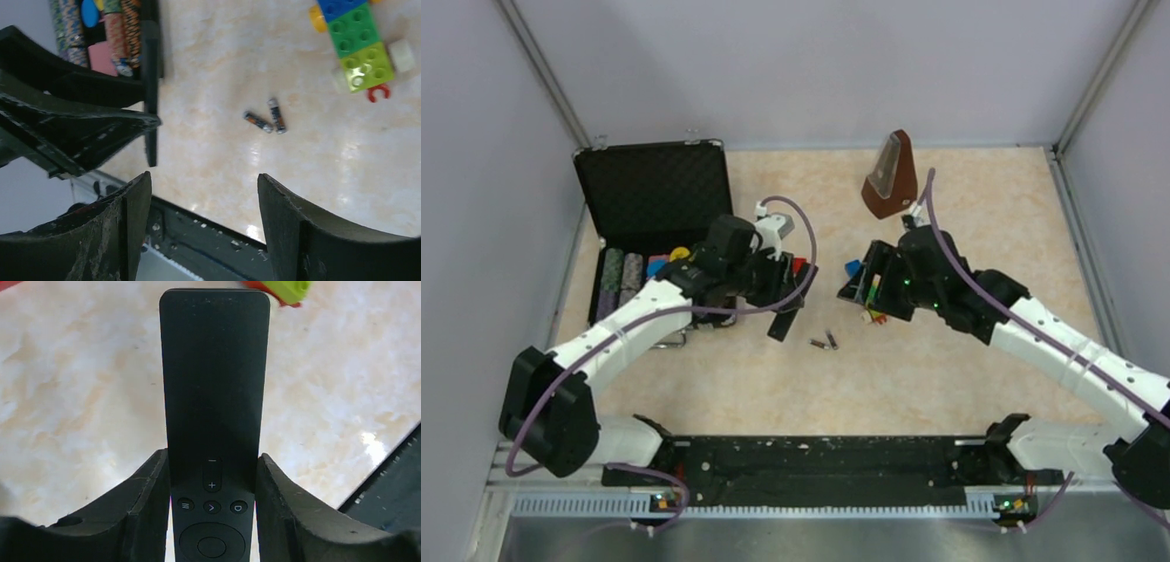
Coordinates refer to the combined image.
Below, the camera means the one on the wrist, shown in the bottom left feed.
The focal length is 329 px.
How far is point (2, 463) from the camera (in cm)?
23.0
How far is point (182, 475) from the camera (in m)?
0.140
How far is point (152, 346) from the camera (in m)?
0.263
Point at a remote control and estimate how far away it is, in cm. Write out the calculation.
Location: (213, 374)
Edges: (168, 440), (259, 440)
Apparent size = 259 - 168 = 91 px
Physical size ≈ 3.6 cm
Distance from the camera = focal length × physical size / apparent size = 329 × 3.6 / 91 = 13.0 cm
